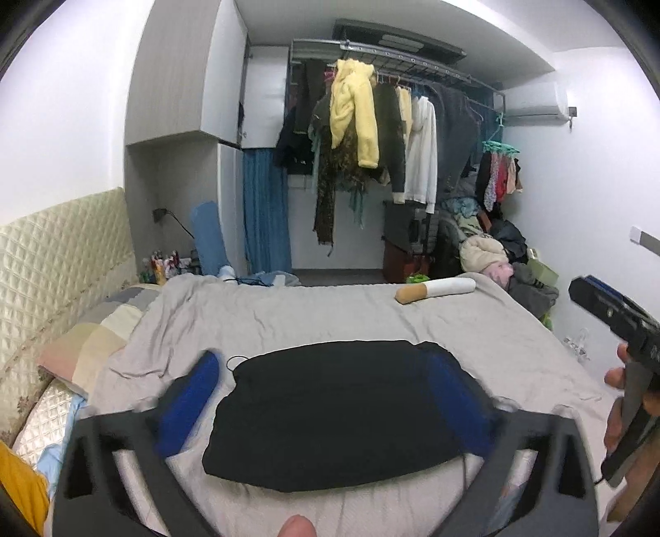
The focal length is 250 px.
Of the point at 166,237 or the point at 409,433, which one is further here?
the point at 166,237

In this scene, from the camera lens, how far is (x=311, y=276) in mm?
2602

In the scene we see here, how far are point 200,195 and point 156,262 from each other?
19.55 inches

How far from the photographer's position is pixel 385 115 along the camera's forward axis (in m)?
1.24

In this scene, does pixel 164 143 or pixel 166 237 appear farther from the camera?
pixel 166 237

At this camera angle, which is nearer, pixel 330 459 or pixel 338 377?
pixel 330 459

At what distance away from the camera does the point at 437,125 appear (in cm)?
137.6

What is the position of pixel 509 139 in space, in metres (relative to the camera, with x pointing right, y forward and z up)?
(1.739, 1.666, 1.303)

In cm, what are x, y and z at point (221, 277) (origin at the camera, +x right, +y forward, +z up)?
(-57.7, 134.8, 0.2)

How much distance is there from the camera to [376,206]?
8.216ft

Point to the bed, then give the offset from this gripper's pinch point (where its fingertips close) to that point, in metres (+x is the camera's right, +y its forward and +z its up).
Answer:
(322, 318), offset (-0.009, 0.793, -0.114)

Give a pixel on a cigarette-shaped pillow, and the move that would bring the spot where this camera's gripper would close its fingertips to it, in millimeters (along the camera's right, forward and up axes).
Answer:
[435,289], offset (488, 918, -18)

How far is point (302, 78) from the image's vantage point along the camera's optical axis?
1.22m

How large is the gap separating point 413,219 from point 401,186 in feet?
2.36

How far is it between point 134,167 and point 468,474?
1.82 metres

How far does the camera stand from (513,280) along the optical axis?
1.52m

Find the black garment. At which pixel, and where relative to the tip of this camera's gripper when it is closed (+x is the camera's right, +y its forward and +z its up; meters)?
[330, 417], offset (0.010, 0.242, -0.194)

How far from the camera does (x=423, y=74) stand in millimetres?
1413

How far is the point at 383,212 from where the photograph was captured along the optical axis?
2.54 meters

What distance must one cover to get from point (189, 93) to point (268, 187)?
1.33 m
